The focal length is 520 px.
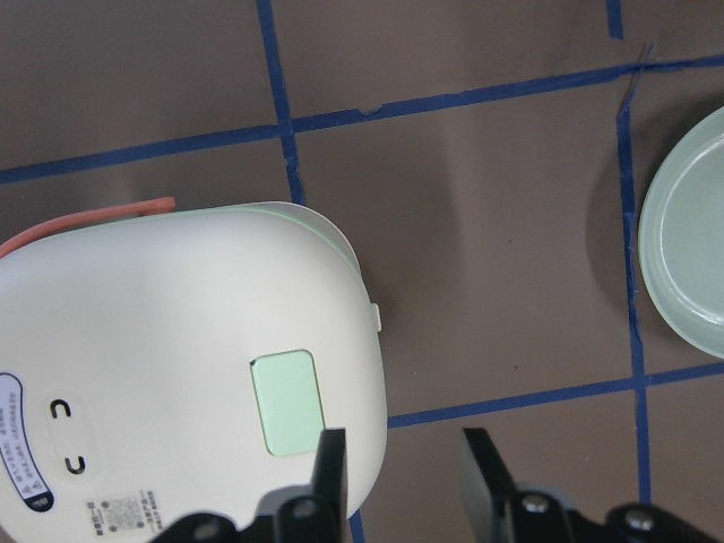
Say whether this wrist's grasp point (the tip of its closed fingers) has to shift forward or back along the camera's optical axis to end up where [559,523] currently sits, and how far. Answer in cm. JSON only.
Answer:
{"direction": "back", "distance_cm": 5.3}

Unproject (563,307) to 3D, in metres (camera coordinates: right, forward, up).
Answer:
(0.152, 0.407, -0.030)

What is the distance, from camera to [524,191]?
39.1 centimetres

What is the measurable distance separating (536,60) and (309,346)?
0.923ft

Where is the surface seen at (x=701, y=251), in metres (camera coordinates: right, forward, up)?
(0.252, 0.393, 0.012)

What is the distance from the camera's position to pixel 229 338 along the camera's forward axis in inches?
8.42

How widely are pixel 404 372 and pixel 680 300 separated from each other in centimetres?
21.7

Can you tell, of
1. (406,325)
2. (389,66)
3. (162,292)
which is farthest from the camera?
(406,325)

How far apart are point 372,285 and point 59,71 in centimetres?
27.1

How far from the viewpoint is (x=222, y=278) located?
21.3 cm

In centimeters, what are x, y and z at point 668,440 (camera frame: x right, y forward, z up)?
(24.7, 43.1, -14.3)

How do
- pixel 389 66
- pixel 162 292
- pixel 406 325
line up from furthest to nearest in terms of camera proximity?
pixel 406 325 → pixel 389 66 → pixel 162 292

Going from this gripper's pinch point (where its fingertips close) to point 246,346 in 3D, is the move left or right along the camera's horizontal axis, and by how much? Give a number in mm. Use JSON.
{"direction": "left", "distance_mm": 61}

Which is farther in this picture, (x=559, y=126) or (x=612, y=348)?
(x=612, y=348)

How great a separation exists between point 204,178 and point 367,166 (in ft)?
0.393

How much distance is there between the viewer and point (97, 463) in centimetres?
22.1

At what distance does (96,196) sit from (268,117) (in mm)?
140

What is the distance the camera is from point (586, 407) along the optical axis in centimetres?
42.2

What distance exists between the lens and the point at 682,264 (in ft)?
1.292

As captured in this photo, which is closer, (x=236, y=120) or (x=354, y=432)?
(x=354, y=432)

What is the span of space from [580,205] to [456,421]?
19.5 cm

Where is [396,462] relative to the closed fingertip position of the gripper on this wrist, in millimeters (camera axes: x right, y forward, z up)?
(12, 267, -98)

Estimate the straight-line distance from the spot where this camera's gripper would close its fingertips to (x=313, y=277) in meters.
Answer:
0.089

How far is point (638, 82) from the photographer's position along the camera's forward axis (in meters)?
0.380

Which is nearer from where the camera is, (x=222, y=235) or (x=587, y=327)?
(x=222, y=235)

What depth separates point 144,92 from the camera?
373 millimetres

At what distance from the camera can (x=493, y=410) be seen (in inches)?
16.55
